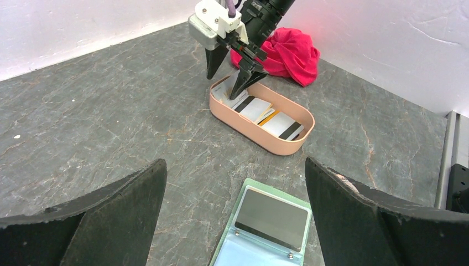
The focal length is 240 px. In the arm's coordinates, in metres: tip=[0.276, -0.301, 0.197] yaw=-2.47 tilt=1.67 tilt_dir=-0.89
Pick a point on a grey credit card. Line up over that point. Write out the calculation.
Grey credit card: at (272, 219)
Where the gripper would land: (218, 262)
Offset right in the image ≈ 0.067 m
Offset up in the image ≈ 0.048 m
Image right, in the arm's axes = (cos(yaw), sin(yaw)) = (cos(-2.47), sin(-2.47)) = (-0.783, -0.622)
Image up, in the arm's axes = (-sin(yaw), cos(yaw)) = (0.622, -0.783)
Move = offset right × image right + offset up × image up = 0.067 × (-0.783, -0.622) + 0.048 × (0.622, -0.783) = (-0.023, -0.079) m
New position = tip + move = (0.276, -0.301) + (-0.023, -0.079) = (0.253, -0.380) m
Length of the move = √((-0.023)² + (-0.079)²) = 0.082 m
Lined up before moving (within 0.02 m)? 0.082 ≥ 0.02, so no
